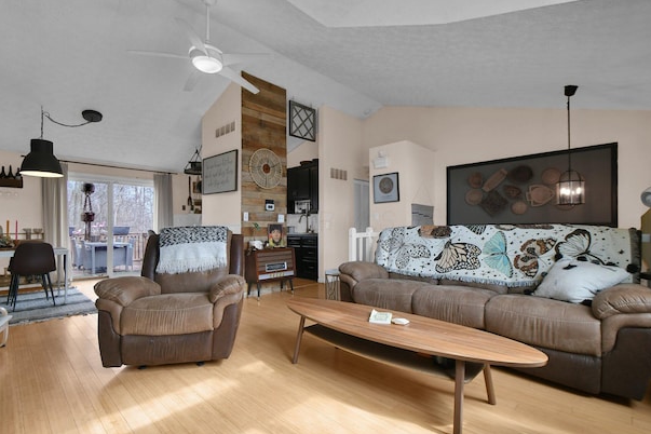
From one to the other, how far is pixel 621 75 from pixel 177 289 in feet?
13.1

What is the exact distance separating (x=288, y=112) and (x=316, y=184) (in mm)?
1328

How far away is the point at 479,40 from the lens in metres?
2.48

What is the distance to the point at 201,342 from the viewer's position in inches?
84.7

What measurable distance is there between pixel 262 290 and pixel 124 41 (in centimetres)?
353

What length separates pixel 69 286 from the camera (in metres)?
5.11

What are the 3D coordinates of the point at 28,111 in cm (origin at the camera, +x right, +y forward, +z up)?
(-413, 436, 146)

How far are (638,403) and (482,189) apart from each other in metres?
3.26

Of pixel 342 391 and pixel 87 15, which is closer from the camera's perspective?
pixel 342 391

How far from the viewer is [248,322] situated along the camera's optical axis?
322 centimetres

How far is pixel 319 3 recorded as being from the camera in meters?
2.15

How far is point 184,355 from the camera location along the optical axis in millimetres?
2128

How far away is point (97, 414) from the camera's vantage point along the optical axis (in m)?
1.64

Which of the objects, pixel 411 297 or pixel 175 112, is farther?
pixel 175 112

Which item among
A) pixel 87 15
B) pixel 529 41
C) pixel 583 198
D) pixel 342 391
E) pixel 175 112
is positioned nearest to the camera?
pixel 342 391

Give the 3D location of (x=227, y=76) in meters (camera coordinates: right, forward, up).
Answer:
(-0.95, 3.02, 1.35)

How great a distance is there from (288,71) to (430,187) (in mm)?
2813

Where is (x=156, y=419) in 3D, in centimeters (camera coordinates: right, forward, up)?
(-87, 160, -104)

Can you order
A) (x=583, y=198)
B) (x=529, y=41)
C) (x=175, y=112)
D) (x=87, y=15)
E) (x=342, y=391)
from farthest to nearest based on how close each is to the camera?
1. (x=175, y=112)
2. (x=583, y=198)
3. (x=87, y=15)
4. (x=529, y=41)
5. (x=342, y=391)

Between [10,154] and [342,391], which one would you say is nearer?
[342,391]

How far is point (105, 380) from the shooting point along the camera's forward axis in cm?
201

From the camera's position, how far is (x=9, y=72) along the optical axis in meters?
3.67

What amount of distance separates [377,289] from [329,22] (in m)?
2.19
